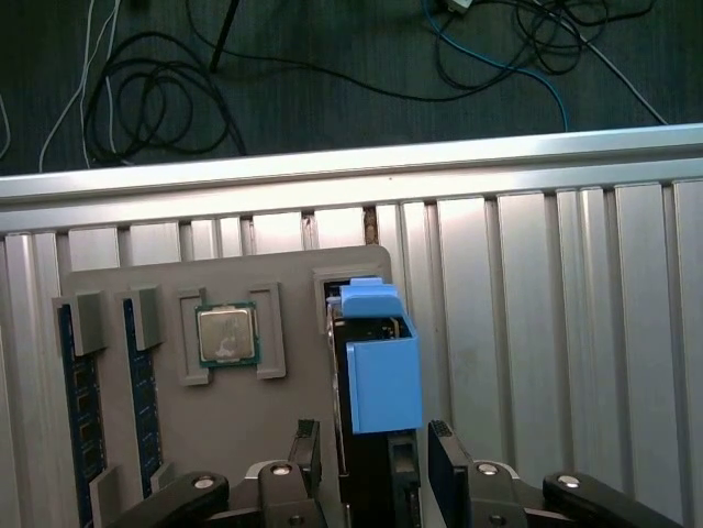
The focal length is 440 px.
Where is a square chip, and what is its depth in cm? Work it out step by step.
Pixel: (227, 340)
Endpoints: (225, 305), (230, 365)
Span in pixels = √((230 - 225)² + (365 - 305)²) = 60 px
Real span ≈ 3.7 cm
Depth = focal length × real span / span in pixels = 440 × 3.7 / 60 = 27.1 cm
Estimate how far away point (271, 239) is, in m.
0.281
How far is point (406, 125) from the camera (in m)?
1.132
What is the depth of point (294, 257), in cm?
27.4
